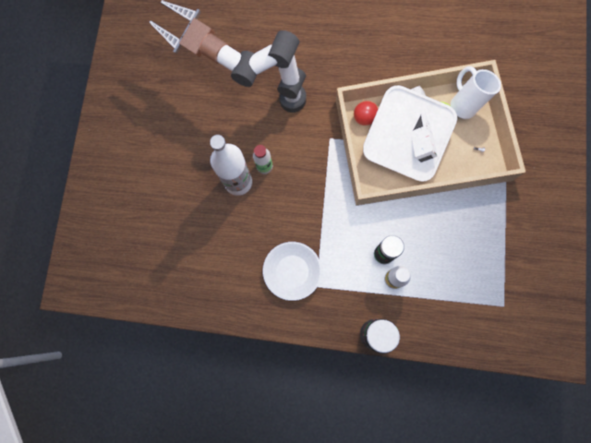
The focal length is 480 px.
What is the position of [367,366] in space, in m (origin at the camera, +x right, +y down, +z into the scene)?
(0.269, 0.543, 1.824)

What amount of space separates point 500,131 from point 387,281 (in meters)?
0.487

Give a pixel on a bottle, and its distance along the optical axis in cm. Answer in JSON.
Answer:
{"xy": [262, 160], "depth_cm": 120.4}

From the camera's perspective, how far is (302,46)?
1.372m

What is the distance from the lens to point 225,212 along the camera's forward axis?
128.2 cm

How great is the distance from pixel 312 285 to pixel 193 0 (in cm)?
91.0

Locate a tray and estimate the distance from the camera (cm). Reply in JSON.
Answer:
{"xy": [399, 127], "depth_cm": 124.1}

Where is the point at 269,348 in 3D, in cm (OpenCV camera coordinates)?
(-10.1, 48.7, 184.6)

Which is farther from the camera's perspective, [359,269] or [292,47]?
[359,269]

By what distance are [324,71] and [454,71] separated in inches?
13.31

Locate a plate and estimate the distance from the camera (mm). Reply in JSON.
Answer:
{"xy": [292, 270], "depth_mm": 1242}

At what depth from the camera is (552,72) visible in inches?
52.42

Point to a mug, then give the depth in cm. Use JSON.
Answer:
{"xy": [474, 95], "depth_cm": 118.8}

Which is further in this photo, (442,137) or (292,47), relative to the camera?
(442,137)

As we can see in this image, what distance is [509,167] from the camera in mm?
1260

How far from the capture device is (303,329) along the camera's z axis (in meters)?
1.216

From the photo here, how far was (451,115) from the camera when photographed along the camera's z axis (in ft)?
4.100

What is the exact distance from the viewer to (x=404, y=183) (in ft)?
4.198

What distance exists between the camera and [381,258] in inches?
46.22

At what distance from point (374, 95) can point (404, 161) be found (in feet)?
0.705

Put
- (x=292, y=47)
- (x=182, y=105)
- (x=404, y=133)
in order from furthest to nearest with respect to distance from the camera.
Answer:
(x=182, y=105) > (x=404, y=133) > (x=292, y=47)
